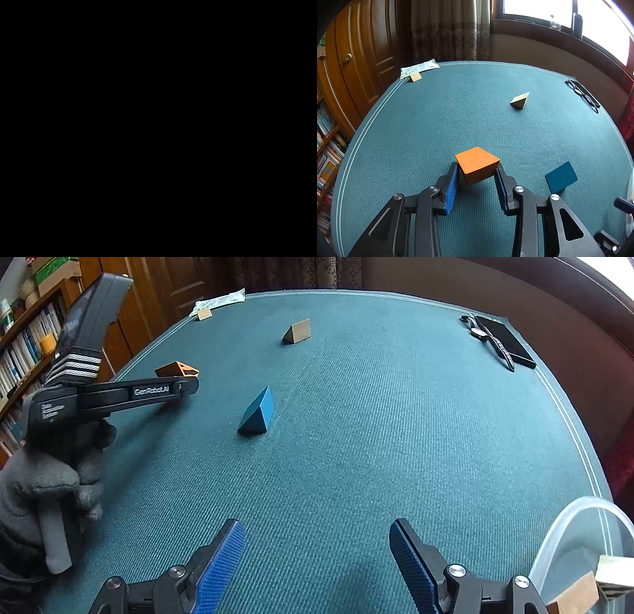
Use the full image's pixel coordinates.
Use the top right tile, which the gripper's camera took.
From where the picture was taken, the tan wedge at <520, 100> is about 212 millimetres away.
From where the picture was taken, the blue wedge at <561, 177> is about 117 millimetres away.
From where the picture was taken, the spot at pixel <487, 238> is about 91 millimetres away.
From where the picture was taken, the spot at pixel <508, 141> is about 172 millimetres away.
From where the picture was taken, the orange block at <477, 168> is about 98 millimetres away.
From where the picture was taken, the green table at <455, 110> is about 214 millimetres away.
